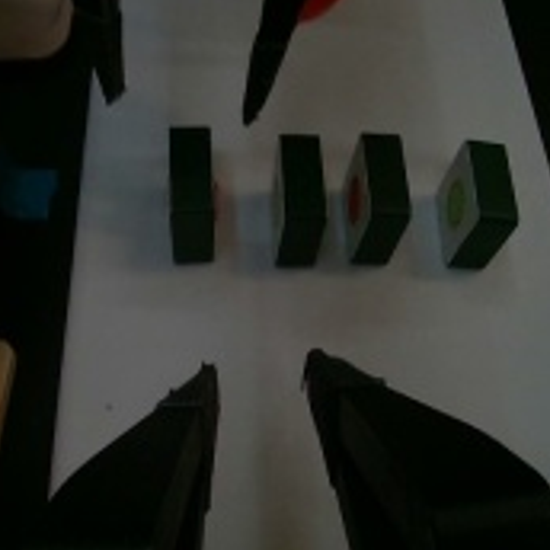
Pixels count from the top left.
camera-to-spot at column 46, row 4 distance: 31.1 centimetres.
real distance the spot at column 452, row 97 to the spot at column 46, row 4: 26.0 centimetres.
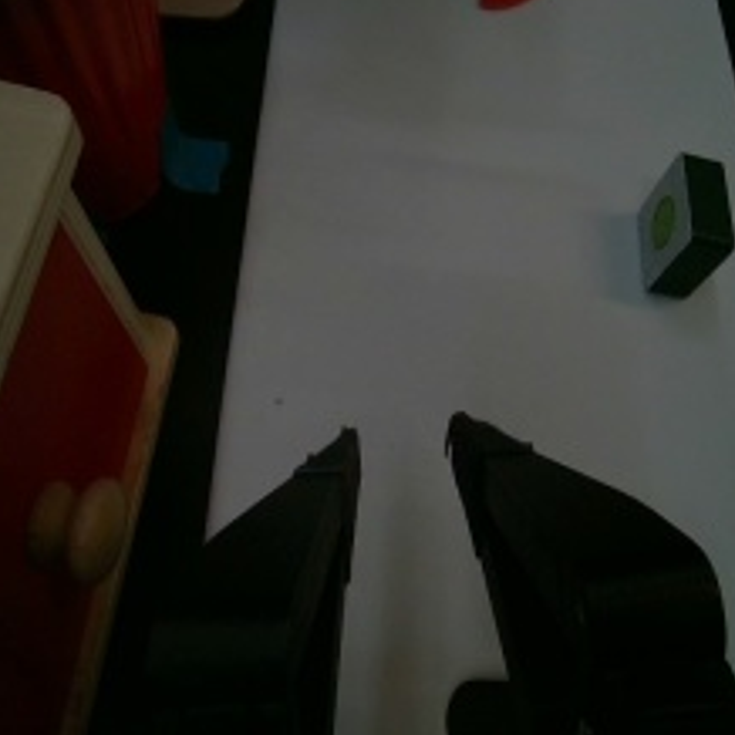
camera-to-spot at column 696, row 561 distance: 7.1 centimetres.
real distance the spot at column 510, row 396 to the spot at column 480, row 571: 6.0 centimetres.
